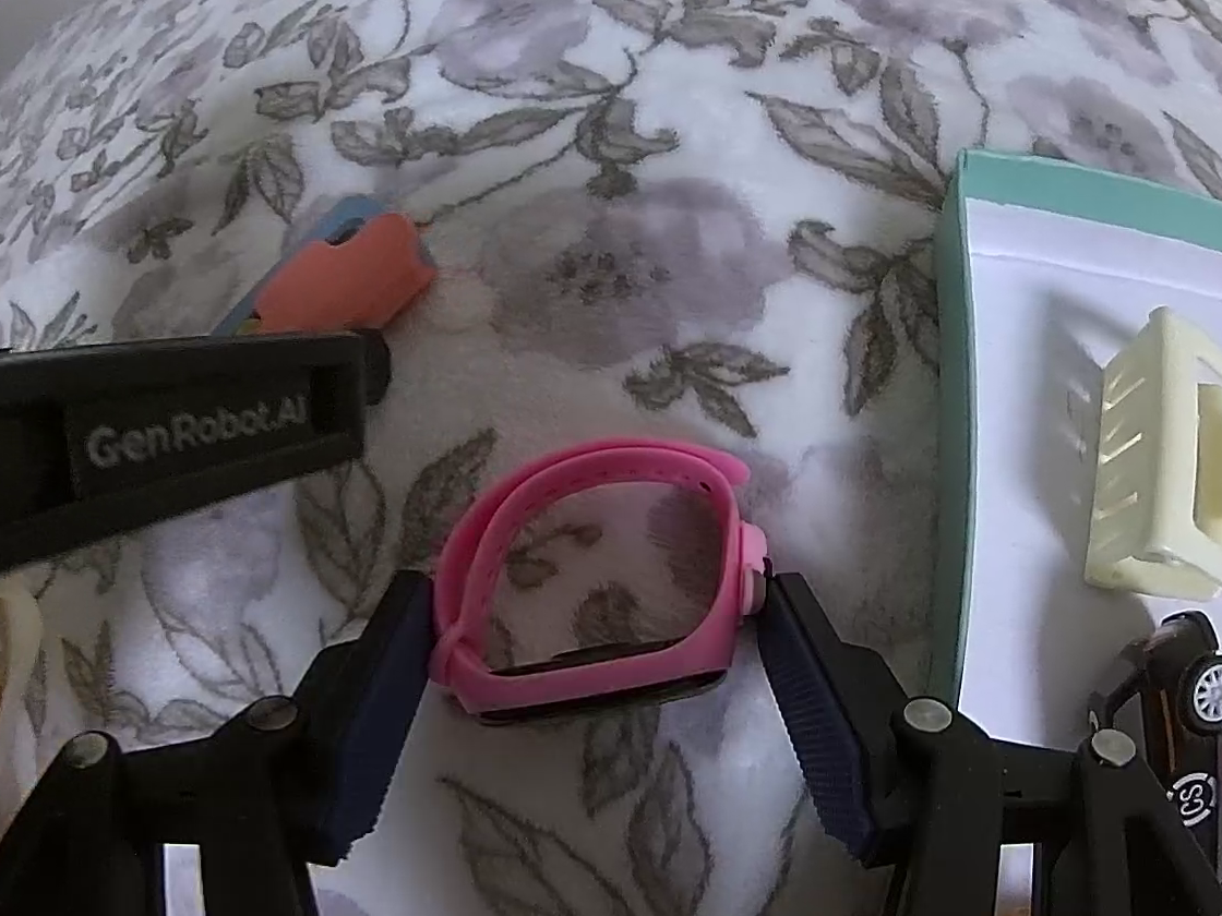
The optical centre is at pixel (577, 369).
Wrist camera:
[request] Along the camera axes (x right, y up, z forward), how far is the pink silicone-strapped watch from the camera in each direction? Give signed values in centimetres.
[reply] (0.9, -4.4, 10.6)
